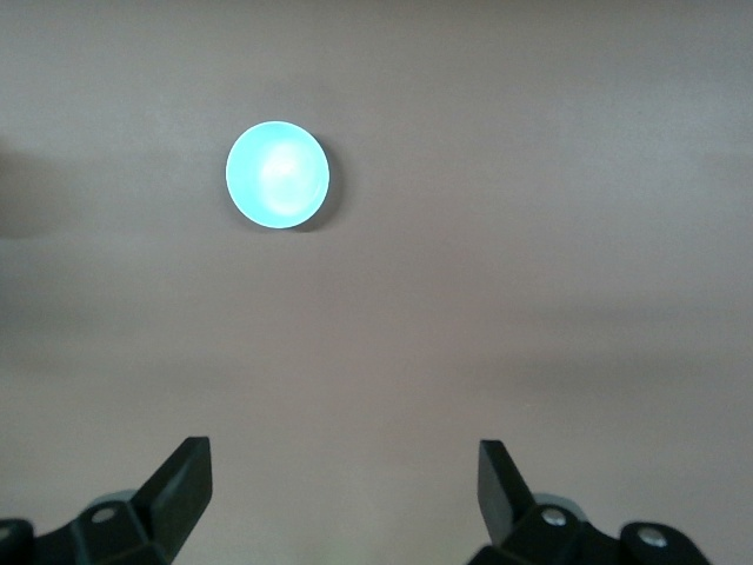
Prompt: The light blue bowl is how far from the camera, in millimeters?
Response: 552 millimeters.

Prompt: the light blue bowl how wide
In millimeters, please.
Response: 119 millimeters.

